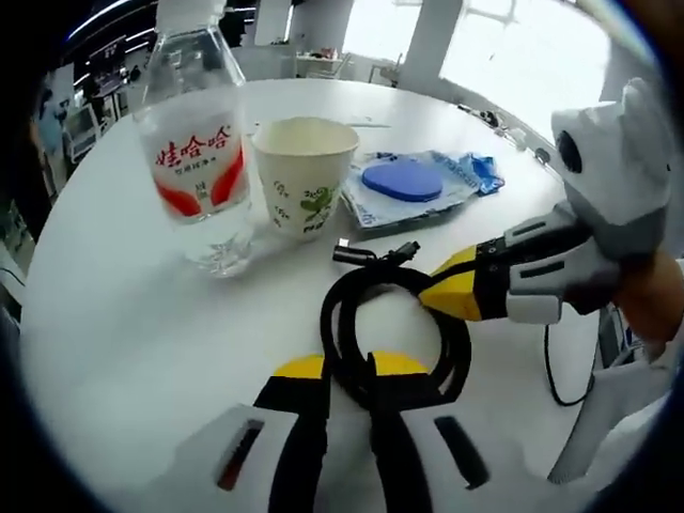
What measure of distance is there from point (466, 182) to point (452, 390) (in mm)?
260

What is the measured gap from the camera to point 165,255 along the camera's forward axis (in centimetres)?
13.9

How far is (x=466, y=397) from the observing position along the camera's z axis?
119 mm

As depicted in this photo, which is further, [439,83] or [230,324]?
[439,83]

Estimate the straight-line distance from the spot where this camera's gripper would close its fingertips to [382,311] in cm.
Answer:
3.9

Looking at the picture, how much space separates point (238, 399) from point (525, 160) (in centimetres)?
112.0

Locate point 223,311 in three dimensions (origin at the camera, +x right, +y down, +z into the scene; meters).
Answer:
(-0.082, 0.037, 0.128)

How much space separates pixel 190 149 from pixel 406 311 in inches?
6.33

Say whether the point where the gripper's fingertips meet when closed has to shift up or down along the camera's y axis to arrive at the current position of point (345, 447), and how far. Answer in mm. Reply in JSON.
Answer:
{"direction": "down", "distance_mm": 57}

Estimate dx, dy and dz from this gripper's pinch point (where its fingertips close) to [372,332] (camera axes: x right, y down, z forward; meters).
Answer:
(0.018, 0.001, 0.017)

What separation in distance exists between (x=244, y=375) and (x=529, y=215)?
482mm

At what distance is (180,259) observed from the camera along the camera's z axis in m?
0.141

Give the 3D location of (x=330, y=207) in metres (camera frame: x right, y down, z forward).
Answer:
(-0.013, -0.034, 0.160)

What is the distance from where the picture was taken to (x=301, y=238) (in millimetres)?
173

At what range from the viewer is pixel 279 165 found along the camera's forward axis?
0.372 ft

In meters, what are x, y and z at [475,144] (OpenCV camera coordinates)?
(0.360, -0.313, 0.517)

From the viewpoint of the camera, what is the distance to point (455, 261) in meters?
0.148

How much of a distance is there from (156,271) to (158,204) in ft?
0.300

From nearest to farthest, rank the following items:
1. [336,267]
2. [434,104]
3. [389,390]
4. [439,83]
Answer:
[389,390]
[336,267]
[434,104]
[439,83]

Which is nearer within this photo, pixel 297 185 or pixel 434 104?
pixel 297 185

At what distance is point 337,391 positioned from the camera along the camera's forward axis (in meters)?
0.114

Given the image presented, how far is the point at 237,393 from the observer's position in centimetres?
9.9

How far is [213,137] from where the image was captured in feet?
0.235

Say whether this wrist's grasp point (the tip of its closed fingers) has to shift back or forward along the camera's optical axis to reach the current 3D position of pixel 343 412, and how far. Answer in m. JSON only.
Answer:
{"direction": "back", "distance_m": 0.018}

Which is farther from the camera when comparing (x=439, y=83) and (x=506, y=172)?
(x=439, y=83)

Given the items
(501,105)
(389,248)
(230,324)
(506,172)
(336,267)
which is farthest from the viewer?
(501,105)

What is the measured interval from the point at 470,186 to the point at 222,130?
0.291m
